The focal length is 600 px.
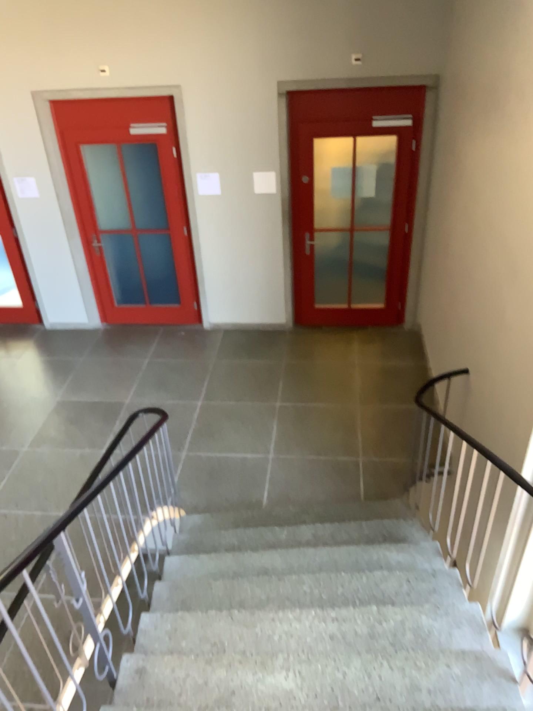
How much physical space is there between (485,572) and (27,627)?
2.54m

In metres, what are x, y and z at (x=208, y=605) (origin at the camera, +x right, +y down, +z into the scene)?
(-0.28, 1.26, 2.93)

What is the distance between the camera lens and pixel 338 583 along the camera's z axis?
10.3ft

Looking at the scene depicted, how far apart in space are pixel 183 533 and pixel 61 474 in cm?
133

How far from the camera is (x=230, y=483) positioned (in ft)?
15.1

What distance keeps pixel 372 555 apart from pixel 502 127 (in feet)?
8.30

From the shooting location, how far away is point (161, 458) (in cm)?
339

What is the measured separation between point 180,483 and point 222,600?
173cm

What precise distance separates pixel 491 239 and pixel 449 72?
208 centimetres

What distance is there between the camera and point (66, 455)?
4938 millimetres

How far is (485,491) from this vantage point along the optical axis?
3354 mm

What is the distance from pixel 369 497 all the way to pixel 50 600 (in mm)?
2231

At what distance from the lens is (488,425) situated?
3559 millimetres

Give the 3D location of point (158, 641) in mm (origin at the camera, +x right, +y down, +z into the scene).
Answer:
(-484, 1328, 2703)

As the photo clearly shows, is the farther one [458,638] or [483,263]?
[483,263]

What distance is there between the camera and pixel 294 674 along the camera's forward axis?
247 cm

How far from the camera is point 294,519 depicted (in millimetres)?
4102

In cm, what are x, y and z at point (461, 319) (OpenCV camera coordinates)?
(140, -20, 427)

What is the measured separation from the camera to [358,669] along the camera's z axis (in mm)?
2482
